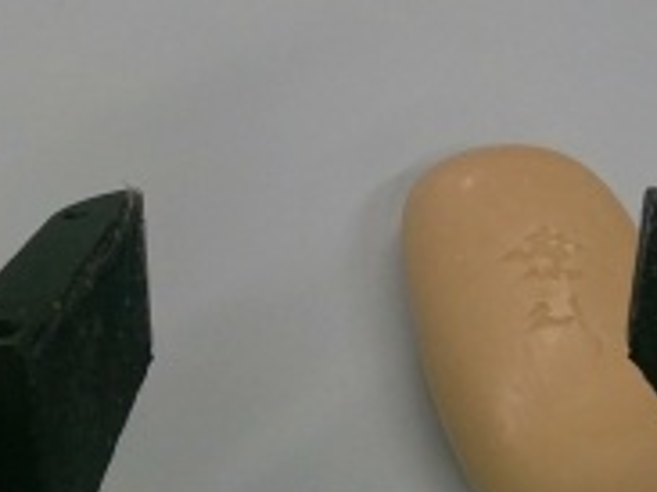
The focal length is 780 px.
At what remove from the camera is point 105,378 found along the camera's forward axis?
0.09 meters

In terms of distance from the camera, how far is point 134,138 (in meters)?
0.21

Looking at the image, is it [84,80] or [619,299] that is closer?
[619,299]

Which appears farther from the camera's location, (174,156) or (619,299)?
(174,156)

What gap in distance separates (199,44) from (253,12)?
0.069 ft

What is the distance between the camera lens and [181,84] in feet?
0.74

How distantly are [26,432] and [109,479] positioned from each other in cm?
10.8

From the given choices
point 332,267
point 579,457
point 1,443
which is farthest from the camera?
point 332,267

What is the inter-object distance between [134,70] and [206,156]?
0.04 metres

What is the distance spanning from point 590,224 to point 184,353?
9.8cm

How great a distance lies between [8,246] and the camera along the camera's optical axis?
0.644 ft

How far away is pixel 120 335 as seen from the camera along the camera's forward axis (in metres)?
0.09

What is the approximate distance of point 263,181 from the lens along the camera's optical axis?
20.9 cm

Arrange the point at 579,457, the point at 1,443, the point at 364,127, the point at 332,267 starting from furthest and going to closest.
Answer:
the point at 364,127 → the point at 332,267 → the point at 579,457 → the point at 1,443

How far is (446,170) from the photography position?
0.621ft

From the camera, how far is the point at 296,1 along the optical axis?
0.24m

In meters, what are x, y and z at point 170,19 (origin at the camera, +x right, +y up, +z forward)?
(-0.049, 0.070, 0.237)

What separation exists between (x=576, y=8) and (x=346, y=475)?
16.3cm

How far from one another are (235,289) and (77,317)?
0.12m

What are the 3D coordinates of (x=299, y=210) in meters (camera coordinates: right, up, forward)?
(-0.008, 0.010, 0.205)

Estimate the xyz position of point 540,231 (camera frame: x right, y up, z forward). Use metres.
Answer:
(0.047, 0.003, 0.175)

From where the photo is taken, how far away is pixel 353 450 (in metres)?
0.17
